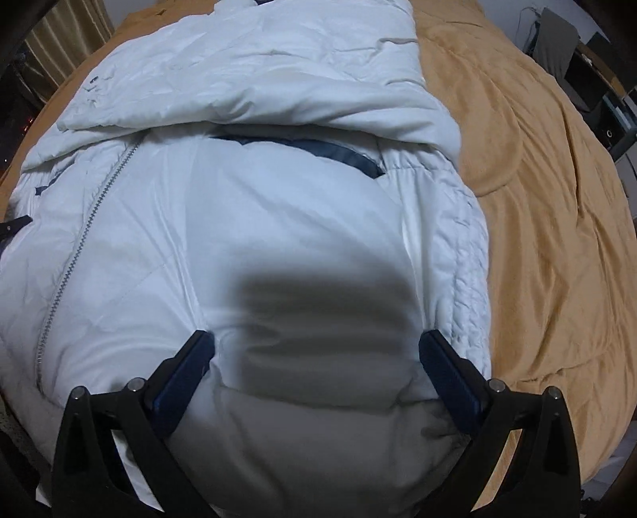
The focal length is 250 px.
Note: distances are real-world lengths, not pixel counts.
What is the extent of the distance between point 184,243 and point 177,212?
2.2 centimetres

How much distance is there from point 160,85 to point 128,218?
0.197 meters

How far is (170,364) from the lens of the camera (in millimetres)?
72

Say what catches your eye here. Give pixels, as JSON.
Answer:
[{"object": "tan blanket", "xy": [557, 238]}, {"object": "jacket", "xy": [278, 199]}]

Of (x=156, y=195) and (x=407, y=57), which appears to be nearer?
(x=156, y=195)

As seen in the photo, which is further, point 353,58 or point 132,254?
point 353,58

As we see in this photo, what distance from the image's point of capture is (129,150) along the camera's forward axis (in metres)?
0.156

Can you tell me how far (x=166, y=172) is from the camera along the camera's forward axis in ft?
0.471

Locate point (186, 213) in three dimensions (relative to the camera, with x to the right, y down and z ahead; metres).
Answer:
(-0.082, -0.028, 0.134)

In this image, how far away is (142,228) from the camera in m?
0.125

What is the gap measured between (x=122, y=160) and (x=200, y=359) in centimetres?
18.9

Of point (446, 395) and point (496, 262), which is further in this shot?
point (496, 262)

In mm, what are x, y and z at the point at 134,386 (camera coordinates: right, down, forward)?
(-61, 41, 55)

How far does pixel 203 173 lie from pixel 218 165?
0.012 metres

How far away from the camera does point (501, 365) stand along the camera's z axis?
0.127 metres

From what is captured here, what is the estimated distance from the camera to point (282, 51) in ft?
0.635

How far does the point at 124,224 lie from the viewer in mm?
125

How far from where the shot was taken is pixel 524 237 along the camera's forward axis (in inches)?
6.00
